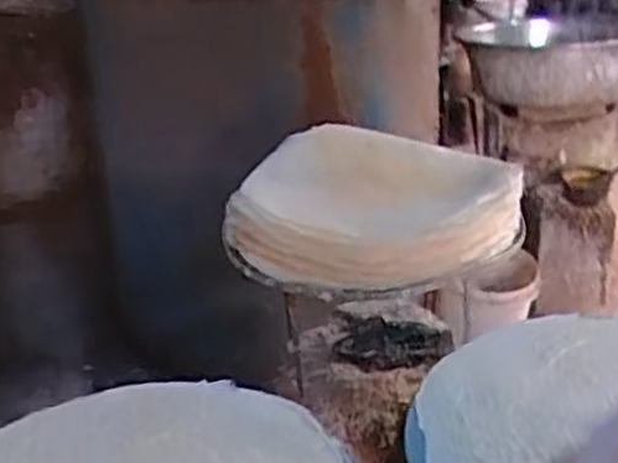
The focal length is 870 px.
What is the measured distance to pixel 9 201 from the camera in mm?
2186

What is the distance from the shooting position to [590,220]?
2.248 m

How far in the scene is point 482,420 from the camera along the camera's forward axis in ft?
2.629

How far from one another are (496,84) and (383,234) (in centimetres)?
151.0

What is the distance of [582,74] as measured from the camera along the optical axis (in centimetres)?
225.6

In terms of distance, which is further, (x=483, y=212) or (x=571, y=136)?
(x=571, y=136)

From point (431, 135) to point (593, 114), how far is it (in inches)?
22.24

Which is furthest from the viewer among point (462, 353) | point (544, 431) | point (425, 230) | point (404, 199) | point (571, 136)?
point (571, 136)

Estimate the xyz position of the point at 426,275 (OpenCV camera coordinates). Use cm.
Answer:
(13.7, 5.1, 100.9)

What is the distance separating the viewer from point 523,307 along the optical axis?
2190mm

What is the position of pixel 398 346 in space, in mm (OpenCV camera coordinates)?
(128, 164, 1243)

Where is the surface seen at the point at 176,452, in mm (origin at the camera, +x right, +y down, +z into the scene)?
(-113, 189, 748)

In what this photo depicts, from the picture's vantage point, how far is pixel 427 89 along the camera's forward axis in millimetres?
1971

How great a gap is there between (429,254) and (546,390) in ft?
0.744

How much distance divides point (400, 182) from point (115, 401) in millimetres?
505

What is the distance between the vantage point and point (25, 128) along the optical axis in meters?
2.137

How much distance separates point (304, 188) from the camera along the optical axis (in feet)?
3.782

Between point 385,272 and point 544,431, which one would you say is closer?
point 544,431

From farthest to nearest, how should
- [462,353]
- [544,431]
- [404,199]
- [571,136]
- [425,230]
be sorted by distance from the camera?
[571,136] → [404,199] → [425,230] → [462,353] → [544,431]

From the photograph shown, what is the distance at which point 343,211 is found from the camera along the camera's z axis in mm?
1087

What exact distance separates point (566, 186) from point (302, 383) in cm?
132.7

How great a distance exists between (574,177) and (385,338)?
1284mm

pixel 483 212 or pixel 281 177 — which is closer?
pixel 483 212
